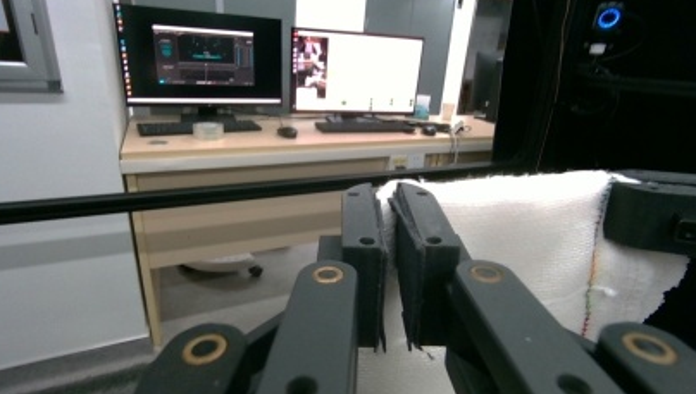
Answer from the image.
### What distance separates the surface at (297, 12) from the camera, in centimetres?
Depth: 180.3 centimeters.

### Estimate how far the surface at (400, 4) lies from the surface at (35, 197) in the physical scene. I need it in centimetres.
Roughly 386.0 centimeters.

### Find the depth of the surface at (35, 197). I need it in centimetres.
98.7 centimeters, roughly.

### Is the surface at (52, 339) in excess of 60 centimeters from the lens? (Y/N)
Y

